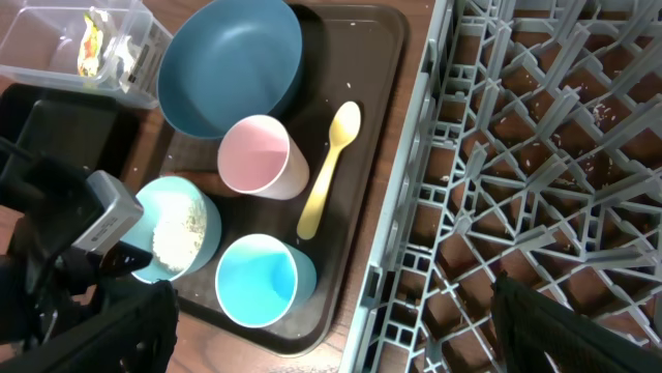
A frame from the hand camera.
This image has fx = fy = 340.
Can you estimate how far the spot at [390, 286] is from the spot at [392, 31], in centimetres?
29 centimetres
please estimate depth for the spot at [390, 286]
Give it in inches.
12 inches
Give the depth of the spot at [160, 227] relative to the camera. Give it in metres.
0.42 metres
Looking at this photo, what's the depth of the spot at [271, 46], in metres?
0.44 metres
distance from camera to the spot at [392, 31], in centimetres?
40 centimetres
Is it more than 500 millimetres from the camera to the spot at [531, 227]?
No
